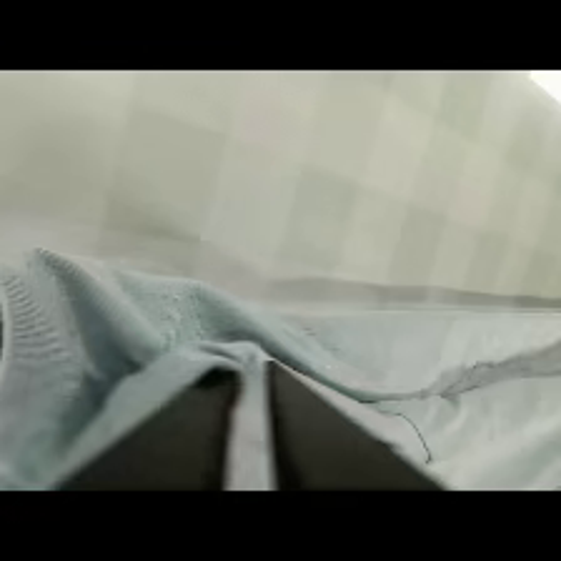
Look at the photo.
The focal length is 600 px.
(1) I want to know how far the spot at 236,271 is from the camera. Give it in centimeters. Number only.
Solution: 22.8
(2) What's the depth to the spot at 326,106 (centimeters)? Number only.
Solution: 23.1
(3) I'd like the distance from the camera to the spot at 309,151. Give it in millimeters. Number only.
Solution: 231
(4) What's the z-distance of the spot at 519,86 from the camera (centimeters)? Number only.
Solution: 32.0
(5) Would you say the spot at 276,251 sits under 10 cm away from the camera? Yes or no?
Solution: no
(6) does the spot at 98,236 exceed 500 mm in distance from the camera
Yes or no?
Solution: no
